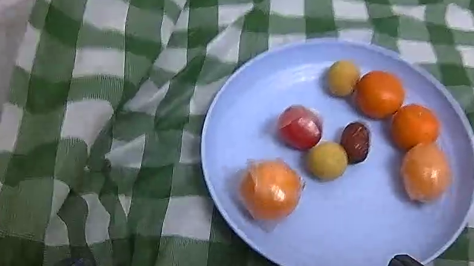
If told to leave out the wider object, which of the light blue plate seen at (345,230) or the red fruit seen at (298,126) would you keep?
The red fruit.

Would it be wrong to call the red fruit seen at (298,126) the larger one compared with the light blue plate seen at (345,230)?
Yes.

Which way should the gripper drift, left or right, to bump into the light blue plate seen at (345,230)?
Right.

